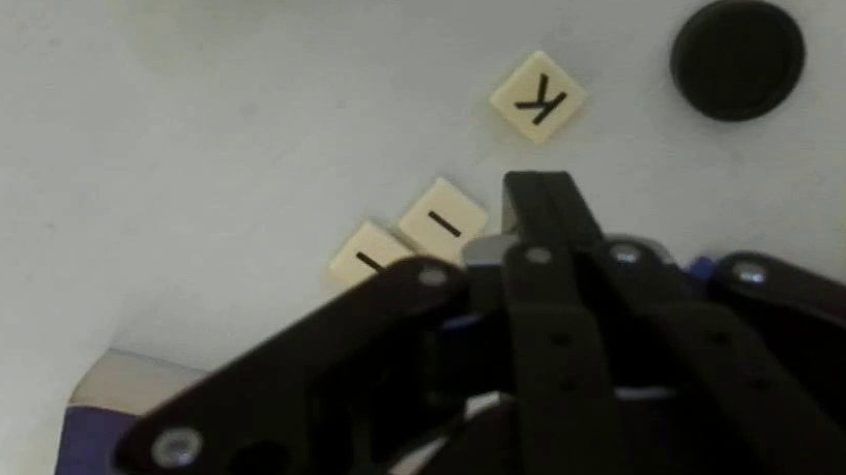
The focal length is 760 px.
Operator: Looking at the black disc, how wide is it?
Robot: About 0.032 m
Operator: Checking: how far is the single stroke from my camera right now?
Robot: About 0.209 m
